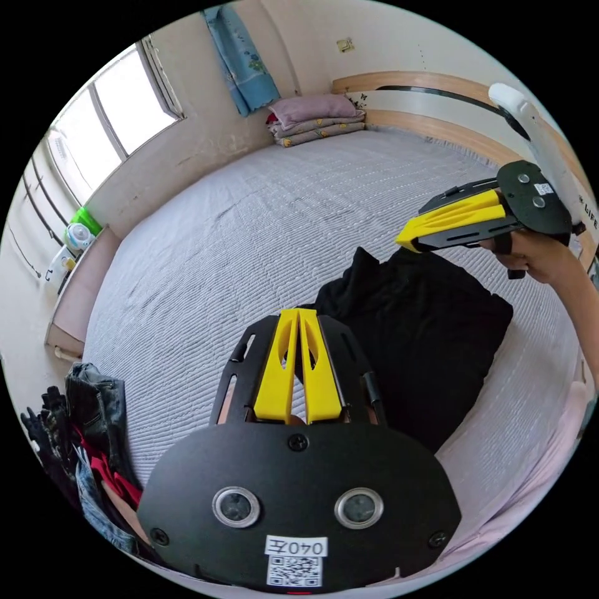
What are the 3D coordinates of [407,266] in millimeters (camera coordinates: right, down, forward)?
(184, -65, 277)

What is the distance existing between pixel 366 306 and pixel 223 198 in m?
0.868

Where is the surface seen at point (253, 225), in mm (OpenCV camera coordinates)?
(-156, -240, 500)

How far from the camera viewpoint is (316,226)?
0.427 metres

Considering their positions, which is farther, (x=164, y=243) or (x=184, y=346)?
(x=164, y=243)

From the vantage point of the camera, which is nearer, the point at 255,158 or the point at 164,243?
the point at 164,243

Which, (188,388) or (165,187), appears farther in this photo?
(165,187)

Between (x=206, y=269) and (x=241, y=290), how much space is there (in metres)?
0.173

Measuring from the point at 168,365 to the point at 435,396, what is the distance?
1.639ft

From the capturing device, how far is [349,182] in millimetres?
526

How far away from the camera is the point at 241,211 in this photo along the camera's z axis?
0.578 metres

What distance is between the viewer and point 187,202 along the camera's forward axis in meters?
0.925

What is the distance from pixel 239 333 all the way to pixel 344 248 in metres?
0.279

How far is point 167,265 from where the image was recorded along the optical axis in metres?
0.538

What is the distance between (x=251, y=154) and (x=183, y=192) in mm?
719

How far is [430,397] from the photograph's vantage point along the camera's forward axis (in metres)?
0.171

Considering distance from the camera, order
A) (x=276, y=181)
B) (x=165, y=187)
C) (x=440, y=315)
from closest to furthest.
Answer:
(x=440, y=315) → (x=276, y=181) → (x=165, y=187)

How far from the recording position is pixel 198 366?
0.296 m

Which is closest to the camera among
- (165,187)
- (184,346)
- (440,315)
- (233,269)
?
(440,315)

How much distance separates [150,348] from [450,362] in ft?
2.105

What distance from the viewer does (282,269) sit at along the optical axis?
37.4cm

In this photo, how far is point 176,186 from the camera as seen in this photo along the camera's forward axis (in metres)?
1.200

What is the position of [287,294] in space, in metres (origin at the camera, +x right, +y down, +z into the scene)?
(-0.032, -0.016, 0.335)
